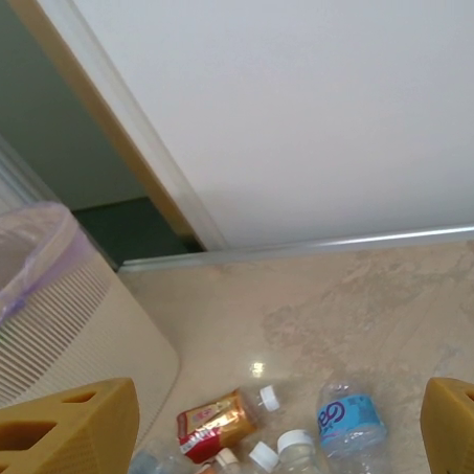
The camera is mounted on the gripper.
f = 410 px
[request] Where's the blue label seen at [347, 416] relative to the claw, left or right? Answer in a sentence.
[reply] From the hand's current position, the blue label seen at [347, 416] is to the right.
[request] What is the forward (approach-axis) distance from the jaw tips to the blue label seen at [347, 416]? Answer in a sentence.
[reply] Projected onto the approach axis, the distance from the fingertips to the blue label seen at [347, 416] comes to 0.247 m.
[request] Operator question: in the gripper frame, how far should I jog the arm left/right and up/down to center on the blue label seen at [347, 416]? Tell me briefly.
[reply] Shift 0.073 m to the right and 0.289 m down.
